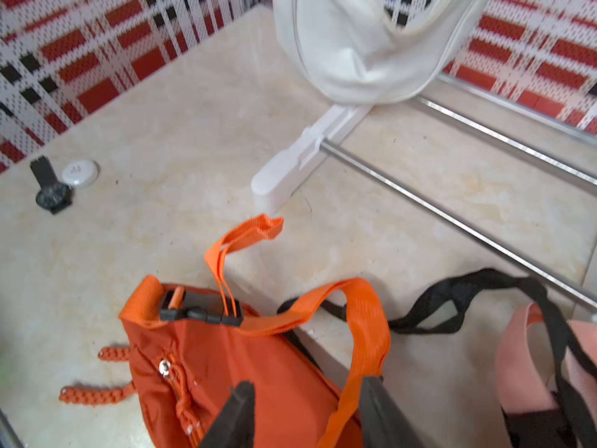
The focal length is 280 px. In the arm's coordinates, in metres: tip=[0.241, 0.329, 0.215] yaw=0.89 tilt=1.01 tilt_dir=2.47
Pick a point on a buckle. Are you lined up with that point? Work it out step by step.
Buckle: at (541, 432)
Where the gripper would land if lowered straight down: (311, 419)
Offset right in the picture ~ 0.164 m
Offset up in the picture ~ -0.009 m
Picture right, in the arm's axes = (cos(yaw), sin(yaw)) = (cos(0.89), sin(0.89)) = (0.629, 0.777)
Picture up, in the arm's axes = (-sin(yaw), cos(yaw)) = (-0.777, 0.629)
Move = offset right * picture right + offset up * picture up = 0.164 * (0.629, 0.777) + (-0.009) * (-0.777, 0.629) = (0.110, 0.122) m
Target = tip + move = (0.241, 0.329) + (0.110, 0.122) = (0.351, 0.451) m
Distance to move = sqrt(0.110**2 + 0.122**2) = 0.164 m
Lined up (within 0.02 m)? 0.164 >= 0.02, so no
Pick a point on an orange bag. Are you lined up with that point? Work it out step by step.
Orange bag: at (190, 358)
Where the gripper would land if lowered straight down: (311, 419)
Offset right in the picture ~ -0.100 m
Offset up in the picture ~ 0.040 m
Picture right, in the arm's axes = (cos(yaw), sin(yaw)) = (cos(0.89), sin(0.89)) = (0.629, 0.777)
Picture up, in the arm's axes = (-sin(yaw), cos(yaw)) = (-0.777, 0.629)
Move = offset right * picture right + offset up * picture up = -0.100 * (0.629, 0.777) + 0.040 * (-0.777, 0.629) = (-0.094, -0.053) m
Target = tip + move = (0.241, 0.329) + (-0.094, -0.053) = (0.147, 0.276) m
Distance to move = sqrt((-0.094)**2 + (-0.053)**2) = 0.108 m
Lined up (within 0.02 m)? 0.108 >= 0.02, so no
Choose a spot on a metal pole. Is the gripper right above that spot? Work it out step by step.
Metal pole: at (582, 296)
Where the gripper would land if lowered straight down: (311, 419)
Offset right in the picture ~ 0.277 m
Offset up in the picture ~ 0.101 m
Picture right, in the arm's axes = (cos(yaw), sin(yaw)) = (cos(0.89), sin(0.89)) = (0.629, 0.777)
Picture up, in the arm's axes = (-sin(yaw), cos(yaw)) = (-0.777, 0.629)
Move = offset right * picture right + offset up * picture up = 0.277 * (0.629, 0.777) + 0.101 * (-0.777, 0.629) = (0.096, 0.279) m
Target = tip + move = (0.241, 0.329) + (0.096, 0.279) = (0.337, 0.608) m
Distance to move = sqrt(0.096**2 + 0.279**2) = 0.295 m
Lined up (within 0.02 m)? 0.295 >= 0.02, so no
